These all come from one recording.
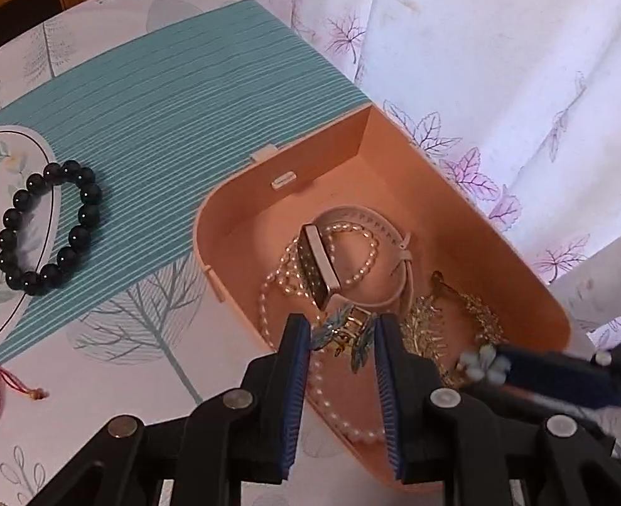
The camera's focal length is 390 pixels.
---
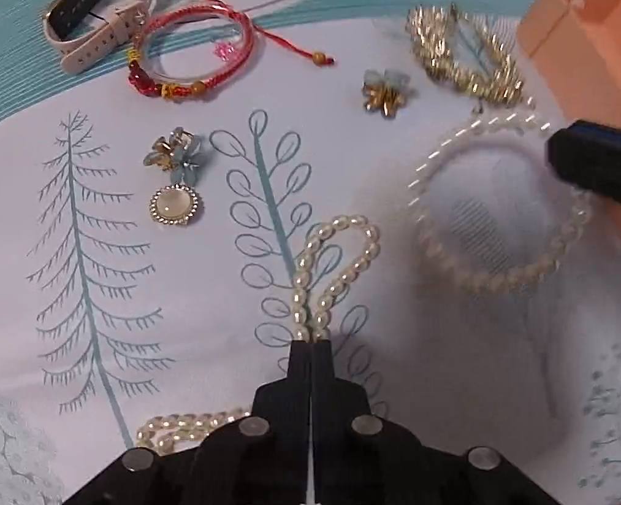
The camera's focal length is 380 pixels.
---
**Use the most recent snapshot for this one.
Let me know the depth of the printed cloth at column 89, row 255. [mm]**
Approximately 137 millimetres.

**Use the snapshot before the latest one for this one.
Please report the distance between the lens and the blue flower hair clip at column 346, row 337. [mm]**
That's 130 millimetres.

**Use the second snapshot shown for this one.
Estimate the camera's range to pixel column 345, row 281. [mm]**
I'd estimate 143 millimetres.

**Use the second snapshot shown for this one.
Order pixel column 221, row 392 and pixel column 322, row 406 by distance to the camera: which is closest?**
Pixel column 322, row 406, I think.

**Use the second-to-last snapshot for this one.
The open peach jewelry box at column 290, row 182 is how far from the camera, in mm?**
226 millimetres.

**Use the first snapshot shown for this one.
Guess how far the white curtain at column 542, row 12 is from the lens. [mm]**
Its depth is about 228 millimetres.

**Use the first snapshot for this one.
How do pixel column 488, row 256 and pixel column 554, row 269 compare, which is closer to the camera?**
Going with pixel column 488, row 256.

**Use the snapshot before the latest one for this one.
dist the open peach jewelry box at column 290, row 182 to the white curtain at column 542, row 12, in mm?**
Roughly 253 millimetres.

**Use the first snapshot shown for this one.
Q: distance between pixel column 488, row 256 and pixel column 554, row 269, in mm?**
Estimated: 195 millimetres.

